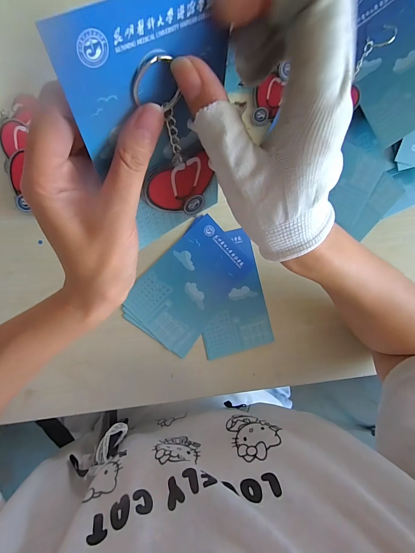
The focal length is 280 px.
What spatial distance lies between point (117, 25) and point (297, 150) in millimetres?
86

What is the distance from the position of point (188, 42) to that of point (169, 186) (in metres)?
0.07

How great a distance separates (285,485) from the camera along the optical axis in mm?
217

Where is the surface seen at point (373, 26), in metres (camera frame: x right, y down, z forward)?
(0.165, -0.252, 0.304)

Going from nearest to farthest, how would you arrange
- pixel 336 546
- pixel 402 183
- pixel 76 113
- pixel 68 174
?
1. pixel 76 113
2. pixel 68 174
3. pixel 336 546
4. pixel 402 183

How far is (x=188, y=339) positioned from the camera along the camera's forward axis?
30.2cm

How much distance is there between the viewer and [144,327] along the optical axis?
0.29m

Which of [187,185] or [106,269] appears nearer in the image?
[106,269]

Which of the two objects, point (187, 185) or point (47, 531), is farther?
point (47, 531)

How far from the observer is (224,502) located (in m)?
0.20

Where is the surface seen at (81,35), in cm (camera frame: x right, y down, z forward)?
(-4.4, -8.3, 9.6)

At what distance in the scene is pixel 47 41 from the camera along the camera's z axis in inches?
3.60

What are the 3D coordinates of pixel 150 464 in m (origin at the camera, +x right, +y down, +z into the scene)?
(-0.052, 0.167, 0.238)

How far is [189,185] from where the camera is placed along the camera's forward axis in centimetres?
18.7

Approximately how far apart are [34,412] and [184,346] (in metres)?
0.17

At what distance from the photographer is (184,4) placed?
0.11 m

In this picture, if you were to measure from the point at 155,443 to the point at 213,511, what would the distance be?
9.0 centimetres

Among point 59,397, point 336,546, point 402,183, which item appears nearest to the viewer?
point 336,546

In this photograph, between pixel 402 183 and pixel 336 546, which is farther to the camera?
pixel 402 183

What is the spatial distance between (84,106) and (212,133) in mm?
56

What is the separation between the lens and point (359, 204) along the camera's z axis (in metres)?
0.33

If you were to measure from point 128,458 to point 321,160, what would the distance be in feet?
0.93

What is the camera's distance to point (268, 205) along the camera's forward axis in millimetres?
152
